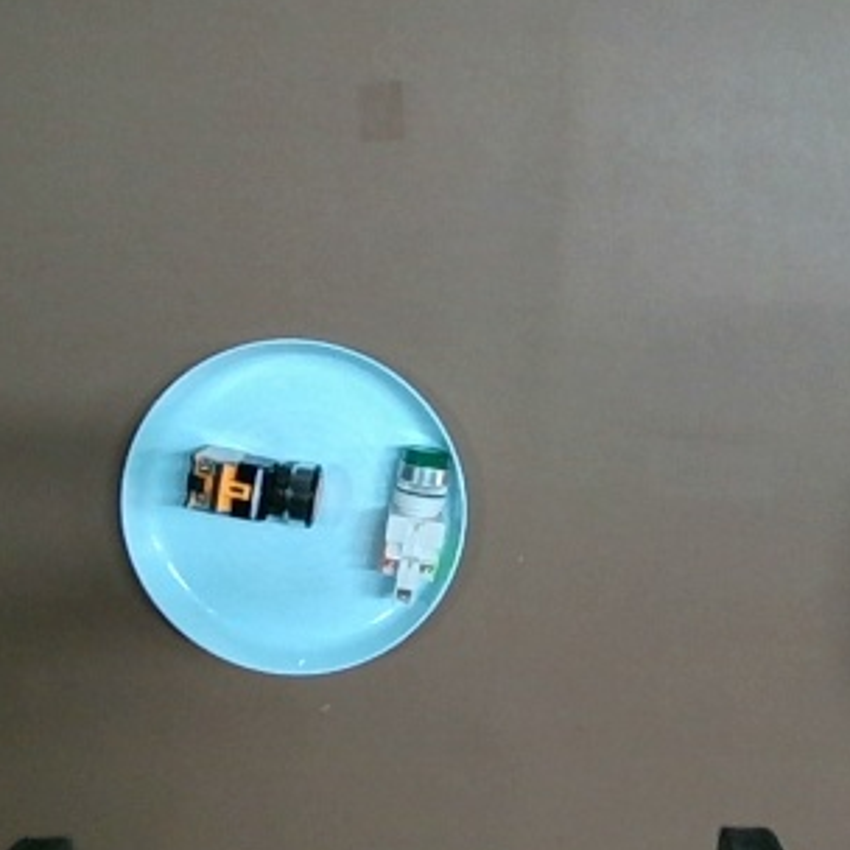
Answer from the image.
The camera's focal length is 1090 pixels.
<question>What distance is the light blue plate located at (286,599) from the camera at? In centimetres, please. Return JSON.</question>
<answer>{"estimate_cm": 60.4}</answer>
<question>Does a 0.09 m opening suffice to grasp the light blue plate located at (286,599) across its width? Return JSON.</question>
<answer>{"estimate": false}</answer>
